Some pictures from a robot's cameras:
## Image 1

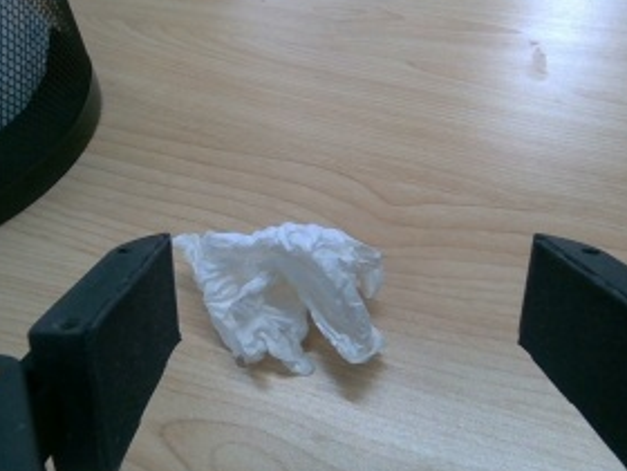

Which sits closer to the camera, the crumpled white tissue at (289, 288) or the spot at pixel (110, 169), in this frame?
crumpled white tissue at (289, 288)
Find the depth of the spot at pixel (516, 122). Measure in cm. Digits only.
24.4
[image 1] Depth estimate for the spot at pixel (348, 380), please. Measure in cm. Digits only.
16.6
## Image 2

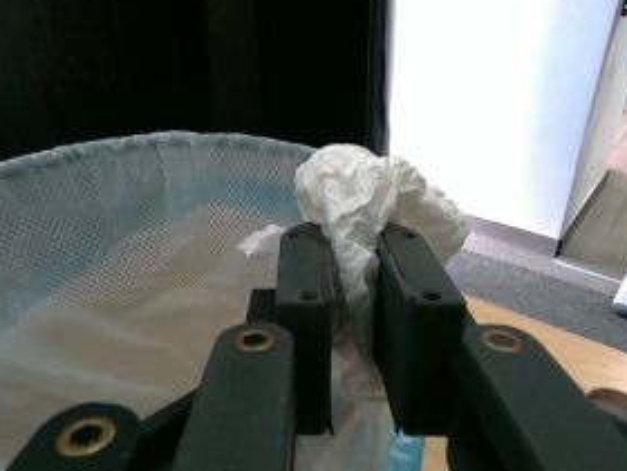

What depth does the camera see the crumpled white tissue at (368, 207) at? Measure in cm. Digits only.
10.4
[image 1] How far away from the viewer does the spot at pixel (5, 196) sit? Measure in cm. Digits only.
22.0
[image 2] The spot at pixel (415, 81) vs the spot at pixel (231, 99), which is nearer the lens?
spot at pixel (231, 99)
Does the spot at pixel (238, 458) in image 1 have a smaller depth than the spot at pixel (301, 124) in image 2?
yes
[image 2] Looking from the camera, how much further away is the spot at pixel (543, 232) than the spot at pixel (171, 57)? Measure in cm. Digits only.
41.6
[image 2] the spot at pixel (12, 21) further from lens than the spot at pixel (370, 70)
no
